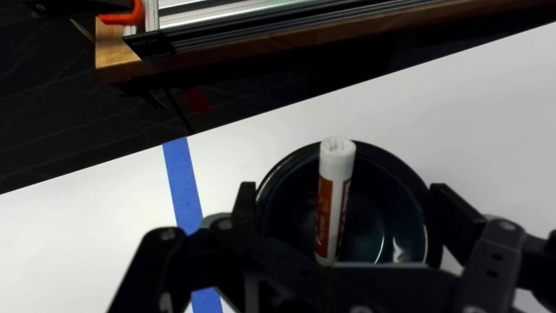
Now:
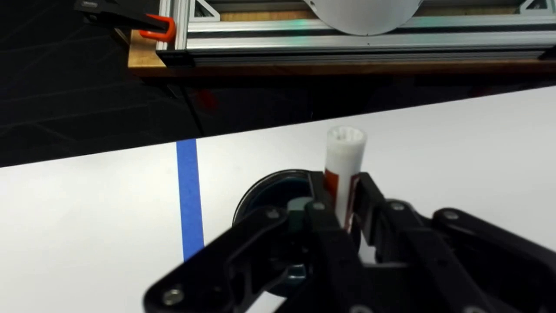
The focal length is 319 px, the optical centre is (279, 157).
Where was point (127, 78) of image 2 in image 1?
[119, 109]
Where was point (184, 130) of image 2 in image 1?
hidden
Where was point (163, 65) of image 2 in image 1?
[137, 58]
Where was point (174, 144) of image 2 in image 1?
[160, 148]
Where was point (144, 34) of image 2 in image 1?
[105, 19]
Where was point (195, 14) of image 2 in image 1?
out of view
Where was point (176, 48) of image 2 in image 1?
[147, 30]
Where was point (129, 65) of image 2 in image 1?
[97, 66]
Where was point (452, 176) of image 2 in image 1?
[526, 131]
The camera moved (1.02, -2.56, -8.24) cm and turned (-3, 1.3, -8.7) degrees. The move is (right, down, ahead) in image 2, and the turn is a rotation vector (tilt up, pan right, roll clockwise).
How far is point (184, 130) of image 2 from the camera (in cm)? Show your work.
In image 1: hidden, so can't triangulate
Estimated depth: about 119.0 cm
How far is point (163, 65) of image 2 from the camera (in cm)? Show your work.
In image 1: (137, 58)
Lens distortion: small
With the camera's turn undone = (137, 58) rotated by (3, -1.3, 8.7) degrees = (144, 17)
Parallax in y = 17 - 65 = -48 px
Pixels from centre = 17 - 157 = -140 px
Depth = (focal length * move down - pixels from centre * move ahead) / parallax = (319 * (-2.56) - (-140) * (-8.24)) / (-48) = (-816.64 - 1153.6) / (-48) = -1970.24 / (-48) = 41.0 cm
